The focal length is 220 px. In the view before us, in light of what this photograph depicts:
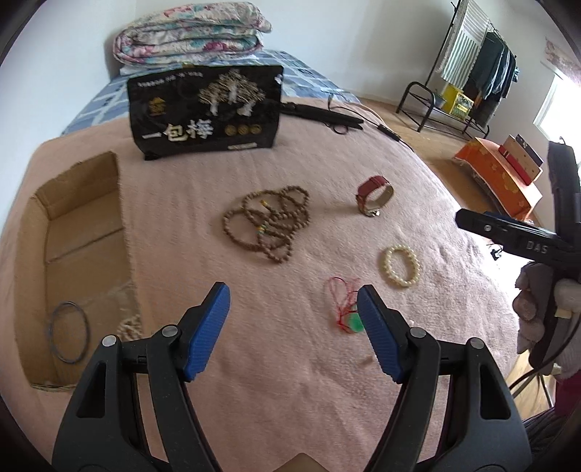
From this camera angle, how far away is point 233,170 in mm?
316

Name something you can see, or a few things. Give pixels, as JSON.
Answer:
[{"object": "cardboard box", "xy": [82, 232]}]

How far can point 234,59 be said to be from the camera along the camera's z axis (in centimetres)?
82.7

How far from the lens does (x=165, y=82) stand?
22.6 centimetres

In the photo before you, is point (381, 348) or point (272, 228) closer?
point (381, 348)

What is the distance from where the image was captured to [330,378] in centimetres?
17.7

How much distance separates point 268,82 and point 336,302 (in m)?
0.310

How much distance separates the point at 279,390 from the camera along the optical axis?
6.40 inches

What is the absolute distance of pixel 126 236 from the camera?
0.504 feet

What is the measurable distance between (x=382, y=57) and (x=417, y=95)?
0.465 metres

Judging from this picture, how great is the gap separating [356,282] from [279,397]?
0.491 feet

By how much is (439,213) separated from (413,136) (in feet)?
4.676

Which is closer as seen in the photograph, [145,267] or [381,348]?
[381,348]

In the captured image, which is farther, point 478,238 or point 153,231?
point 478,238

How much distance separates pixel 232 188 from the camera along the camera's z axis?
294 millimetres

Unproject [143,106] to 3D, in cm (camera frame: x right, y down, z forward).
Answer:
(-21.5, -17.7, 23.5)

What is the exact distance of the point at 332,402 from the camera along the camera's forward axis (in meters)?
0.161

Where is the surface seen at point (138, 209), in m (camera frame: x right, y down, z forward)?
(-0.200, -0.025, 0.243)
